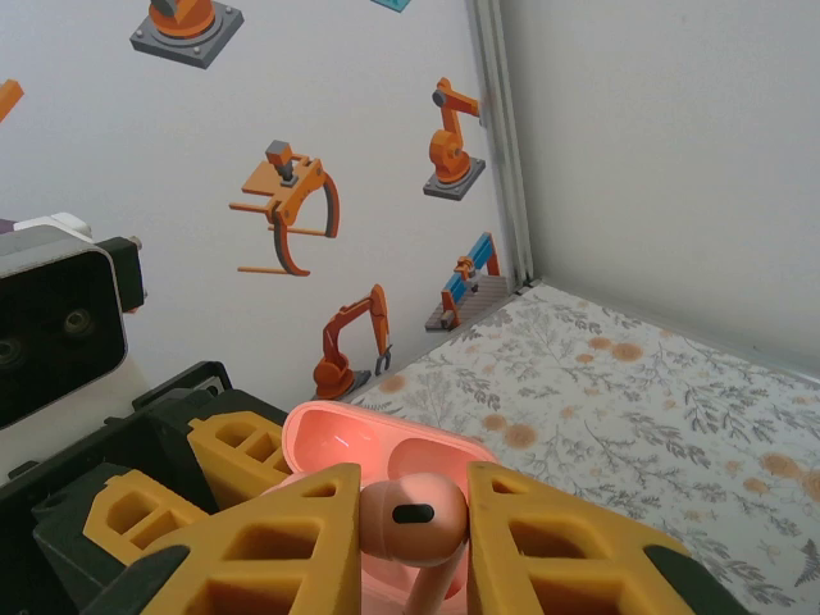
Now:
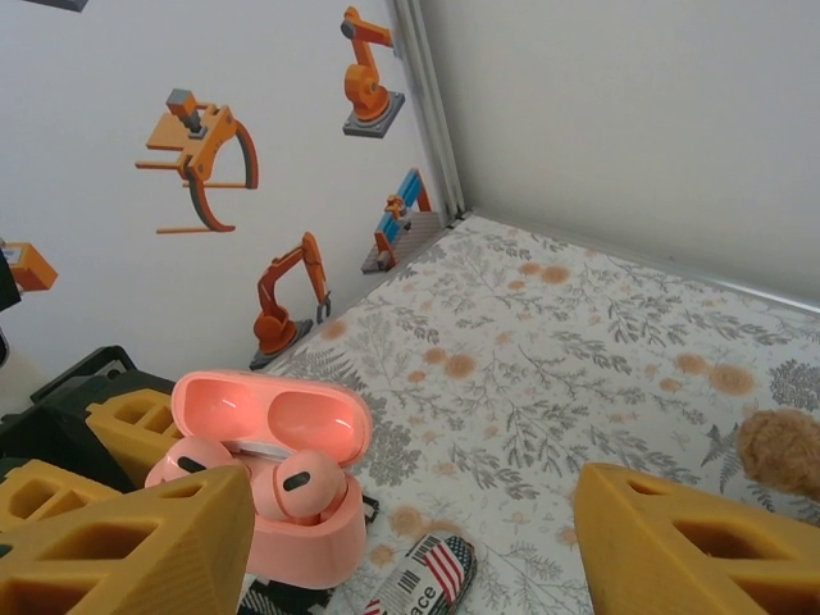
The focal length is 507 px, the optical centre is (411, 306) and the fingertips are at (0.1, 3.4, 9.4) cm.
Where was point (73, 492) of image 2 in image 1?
[170, 513]
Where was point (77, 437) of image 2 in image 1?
[173, 453]
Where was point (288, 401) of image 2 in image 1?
[414, 449]
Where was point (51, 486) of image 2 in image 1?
[150, 502]
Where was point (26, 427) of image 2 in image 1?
[125, 434]
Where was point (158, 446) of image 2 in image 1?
[258, 476]
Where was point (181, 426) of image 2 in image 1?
[289, 458]
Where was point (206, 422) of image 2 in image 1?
[315, 458]
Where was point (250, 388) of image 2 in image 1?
[371, 428]
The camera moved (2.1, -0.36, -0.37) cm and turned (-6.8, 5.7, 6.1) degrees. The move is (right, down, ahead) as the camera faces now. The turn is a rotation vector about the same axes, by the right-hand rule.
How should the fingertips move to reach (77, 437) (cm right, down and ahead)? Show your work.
Same point in image 1: (173, 453)
Lens distortion: small
Without the rotation = (173, 453) rotated by (6.8, -5.7, -6.1) degrees = (131, 423)
Shift in x = 131 − 77 = 54 px
Pixels from centre = 131 − 411 = -280 px
Depth = (focal length × move right − pixels from centre × move ahead) / shift = (507 × 2.1 − (-280) × (-0.37)) / 54 = (1064.7 − 103.6) / 54 = 961.1 / 54 = 17.8 cm
Right of the camera = (x − centre x) × depth / focal length = (77 − 411) × 17.8 / 507 = -11.7 cm
Down from the camera = (y − centre y) × depth / focal length = (437 − 306) × 17.8 / 507 = 4.6 cm
Offset = (right, down, depth) − fingertips = (-11.7, 4.6, 17.8) − (0.1, 3.4, 9.4) = (-11.8, 1.2, 8.4) cm
If I closed now, would that point be between the fingertips? no
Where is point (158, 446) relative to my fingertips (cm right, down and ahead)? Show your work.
Same point in image 1: (258, 476)
Lens distortion: small
Without the rotation = (258, 476) rotated by (6.8, -5.7, -6.1) degrees = (224, 434)
Shift in x = 224 − 158 = 66 px
Pixels from centre = 224 − 411 = -187 px
Depth = (focal length × move right − pixels from centre × move ahead) / shift = (507 × 2.1 − (-187) × (-0.37)) / 66 = (1064.7 − 69.19) / 66 = 995.51 / 66 = 15.1 cm
Right of the camera = (x − centre x) × depth / focal length = (158 − 411) × 15.1 / 507 = -7.5 cm
Down from the camera = (y − centre y) × depth / focal length = (446 − 306) × 15.1 / 507 = 4.2 cm
Offset = (right, down, depth) − fingertips = (-7.5, 4.2, 15.1) − (0.1, 3.4, 9.4) = (-7.6, 0.8, 5.7) cm
If I closed now, would that point be between the fingertips? no
